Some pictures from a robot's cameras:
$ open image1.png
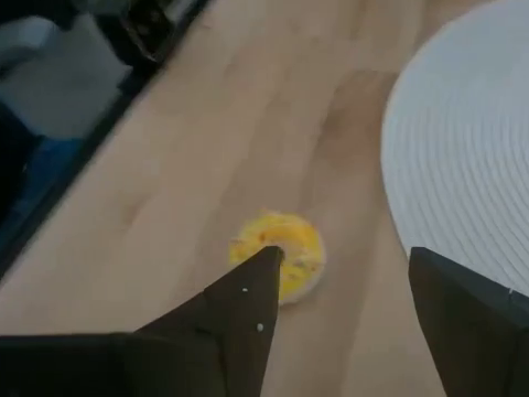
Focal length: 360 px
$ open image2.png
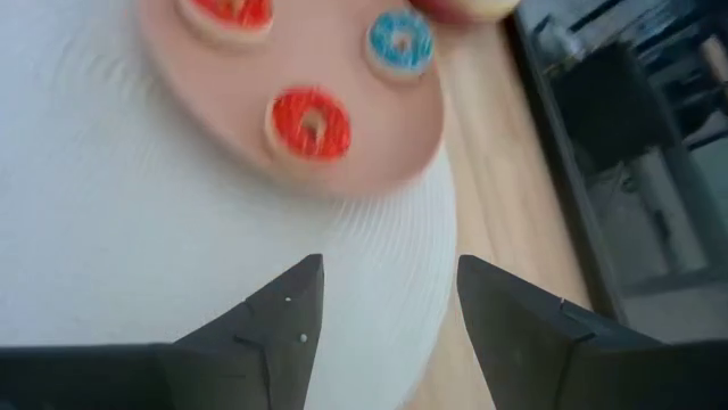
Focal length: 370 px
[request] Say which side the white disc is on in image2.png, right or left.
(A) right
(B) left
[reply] B
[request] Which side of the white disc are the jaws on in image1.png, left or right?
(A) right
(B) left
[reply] B
